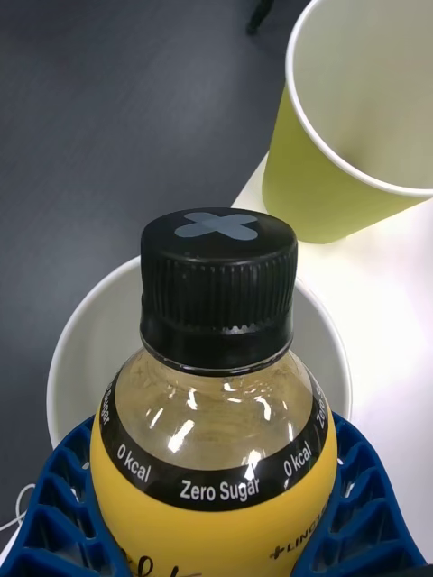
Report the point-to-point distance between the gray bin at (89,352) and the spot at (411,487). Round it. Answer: 46 cm
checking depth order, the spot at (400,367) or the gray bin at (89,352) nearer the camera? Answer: The gray bin at (89,352)
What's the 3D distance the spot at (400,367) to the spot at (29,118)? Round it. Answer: 146 cm
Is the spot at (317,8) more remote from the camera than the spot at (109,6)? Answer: No
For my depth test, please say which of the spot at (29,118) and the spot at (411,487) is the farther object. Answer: The spot at (29,118)
